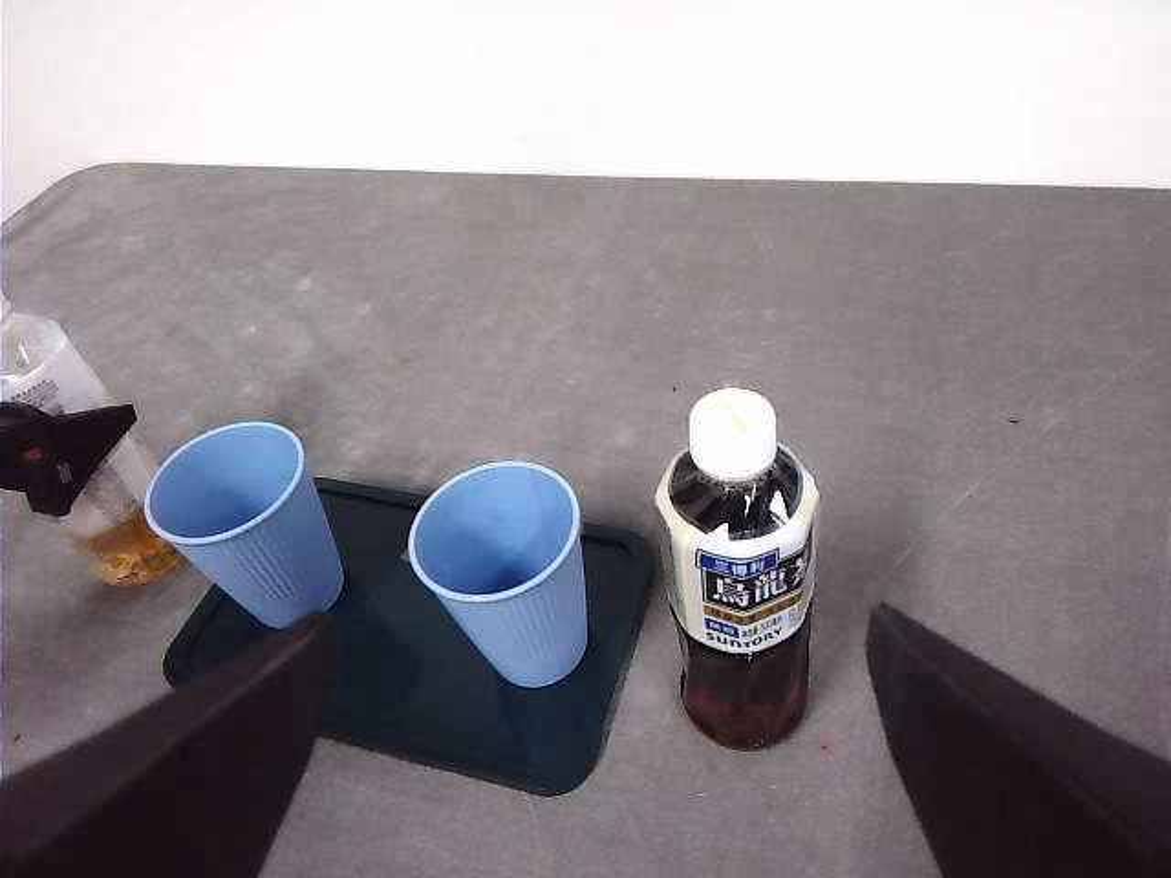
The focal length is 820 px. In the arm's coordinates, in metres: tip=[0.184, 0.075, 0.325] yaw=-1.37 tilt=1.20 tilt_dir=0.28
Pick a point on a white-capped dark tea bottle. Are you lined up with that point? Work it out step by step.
White-capped dark tea bottle: pixel (736, 577)
Going straight down, the gripper lands: below the image
Error right in the image ≈ 0.022 m
Error up in the image ≈ 0.119 m
Image right, in the arm's axes = (cos(yaw), sin(yaw)) = (cos(-1.37), sin(-1.37)) = (0.199, -0.980)
Image up, in the arm's axes = (-sin(yaw), cos(yaw)) = (0.980, 0.199)
Move = error right × image right + error up × image up = 0.022 × (0.199, -0.980) + 0.119 × (0.980, 0.199) = (0.121, 0.002) m
Goal = tip + move = (0.184, 0.075) + (0.121, 0.002) = (0.305, 0.077) m
Length of the move = √(0.121² + 0.002²) = 0.121 m
Lined up (within 0.02 m)? 0.121 ≥ 0.02, so no
